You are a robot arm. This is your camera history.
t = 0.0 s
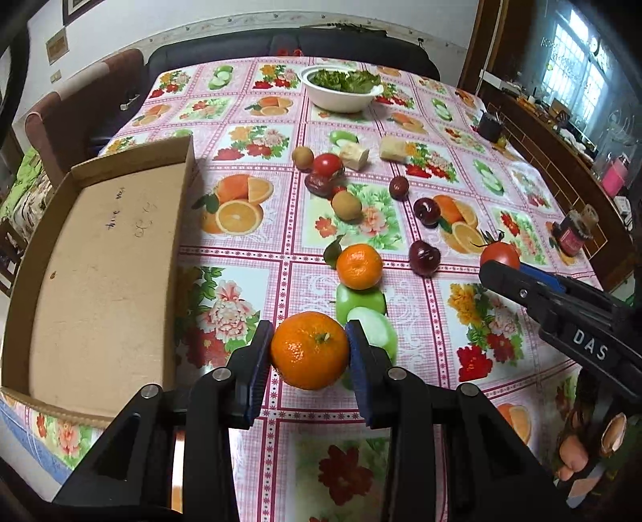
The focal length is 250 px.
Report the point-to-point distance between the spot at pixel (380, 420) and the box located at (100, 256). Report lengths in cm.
25.9
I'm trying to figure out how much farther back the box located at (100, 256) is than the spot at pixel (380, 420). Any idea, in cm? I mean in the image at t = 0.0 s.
11.4
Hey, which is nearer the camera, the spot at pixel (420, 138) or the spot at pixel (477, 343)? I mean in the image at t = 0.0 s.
spot at pixel (477, 343)
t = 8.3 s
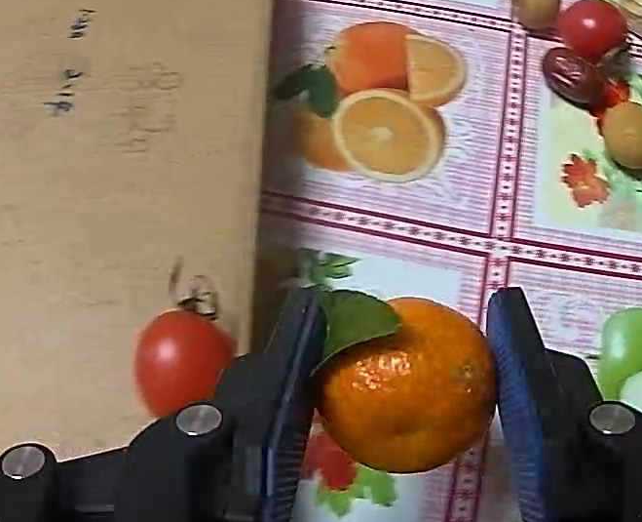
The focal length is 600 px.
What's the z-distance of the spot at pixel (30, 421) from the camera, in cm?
18.5
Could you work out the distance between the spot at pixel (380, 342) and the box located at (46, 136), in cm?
19.7
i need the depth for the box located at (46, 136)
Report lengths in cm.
23.7
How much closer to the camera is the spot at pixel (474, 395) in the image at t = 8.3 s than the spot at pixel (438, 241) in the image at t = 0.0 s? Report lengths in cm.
12.2
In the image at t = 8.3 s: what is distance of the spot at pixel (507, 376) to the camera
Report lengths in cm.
10.0
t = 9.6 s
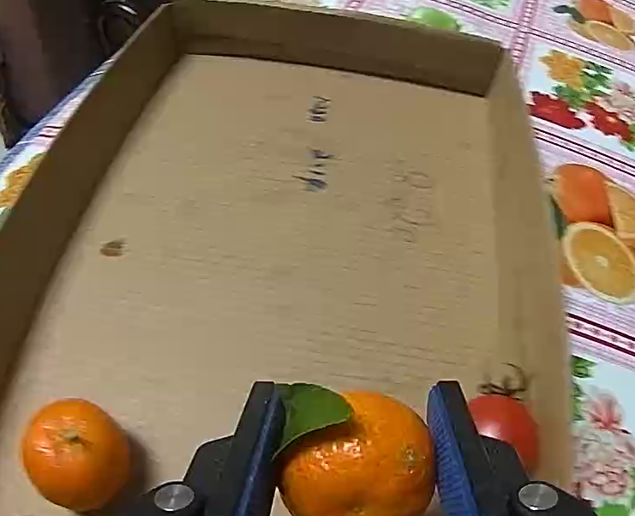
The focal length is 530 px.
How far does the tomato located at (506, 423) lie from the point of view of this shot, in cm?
14.9
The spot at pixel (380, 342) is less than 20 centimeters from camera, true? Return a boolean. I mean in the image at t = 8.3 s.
true
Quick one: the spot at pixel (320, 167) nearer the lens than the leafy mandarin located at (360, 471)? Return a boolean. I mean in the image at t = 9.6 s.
false
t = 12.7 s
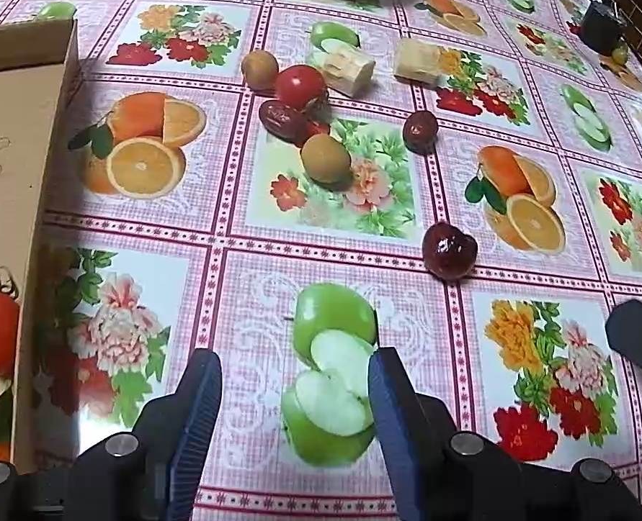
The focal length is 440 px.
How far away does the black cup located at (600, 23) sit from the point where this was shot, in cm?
41.8
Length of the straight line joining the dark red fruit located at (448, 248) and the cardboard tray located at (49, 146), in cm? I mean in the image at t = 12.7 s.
20.5
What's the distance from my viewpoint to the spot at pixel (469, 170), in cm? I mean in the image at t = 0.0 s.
30.8
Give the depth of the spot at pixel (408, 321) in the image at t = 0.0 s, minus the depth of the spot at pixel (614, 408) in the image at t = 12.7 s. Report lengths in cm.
-2.8
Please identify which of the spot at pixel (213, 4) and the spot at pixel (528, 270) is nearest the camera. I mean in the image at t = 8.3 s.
spot at pixel (528, 270)
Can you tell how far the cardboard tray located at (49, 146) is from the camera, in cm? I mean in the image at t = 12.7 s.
18.6
